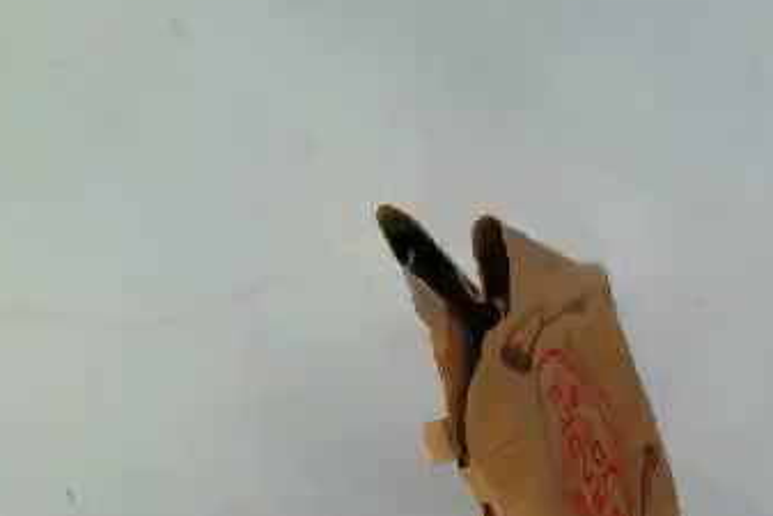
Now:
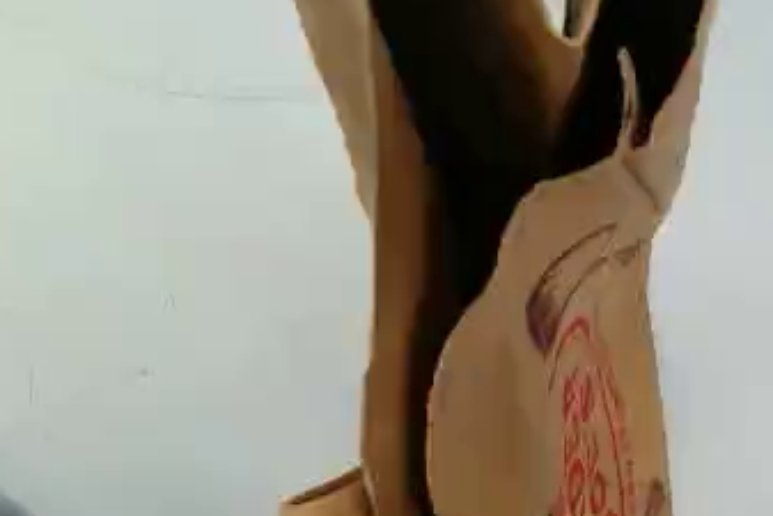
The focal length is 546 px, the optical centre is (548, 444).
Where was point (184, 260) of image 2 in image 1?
[216, 437]
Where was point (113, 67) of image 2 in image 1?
[121, 318]
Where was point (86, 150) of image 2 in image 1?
[120, 384]
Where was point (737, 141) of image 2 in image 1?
[594, 186]
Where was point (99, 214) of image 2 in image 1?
[144, 427]
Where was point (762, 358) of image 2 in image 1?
[688, 340]
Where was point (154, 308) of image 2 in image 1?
[206, 482]
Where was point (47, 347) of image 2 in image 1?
out of view
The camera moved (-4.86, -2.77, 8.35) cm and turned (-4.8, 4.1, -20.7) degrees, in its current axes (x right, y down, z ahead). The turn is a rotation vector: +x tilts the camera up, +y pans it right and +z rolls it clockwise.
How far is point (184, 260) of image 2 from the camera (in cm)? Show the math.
In image 1: (216, 437)
Lens distortion: small
With the camera's turn undone = (216, 437) rotated by (4.8, -4.1, 20.7) degrees = (190, 259)
Shift in x = 190 - 184 = 6 px, too small to triangulate
Estimated depth ≈ 45.4 cm
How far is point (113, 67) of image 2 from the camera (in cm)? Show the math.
In image 1: (121, 318)
Lens distortion: too large to triangulate
Estimated depth ≈ 41.1 cm
